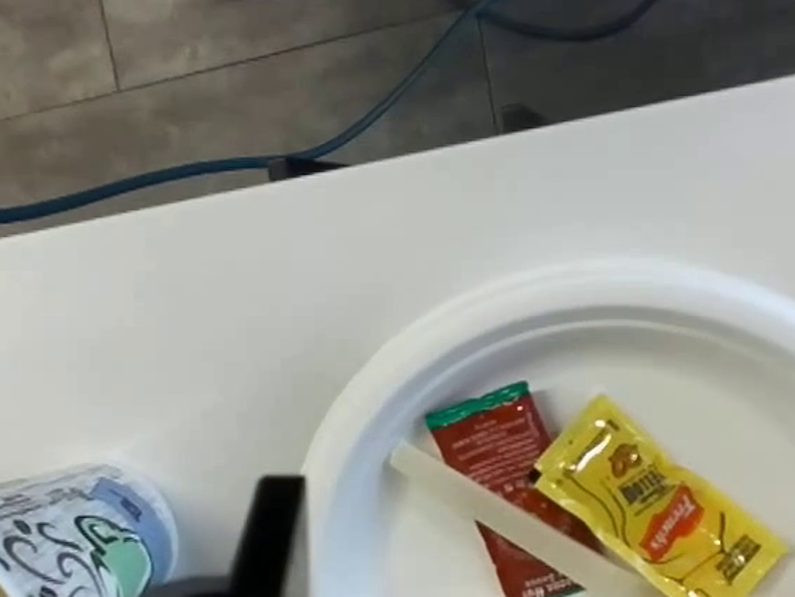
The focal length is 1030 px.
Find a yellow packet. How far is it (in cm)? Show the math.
Position in the image: (654, 510)
Opposite edges: (561, 435), (750, 589)
Apparent size = sqrt((750 - 561)^2 + (589 - 435)^2) = 244 px
Physical size ≈ 7.8 cm
Depth = focal length * physical size / apparent size = 1030 * 7.8 / 244 = 32.9 cm
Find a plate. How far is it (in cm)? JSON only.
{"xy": [760, 393], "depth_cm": 32.6}
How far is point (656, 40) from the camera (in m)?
1.156
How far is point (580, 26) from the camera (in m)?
1.175
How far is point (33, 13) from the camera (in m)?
1.353
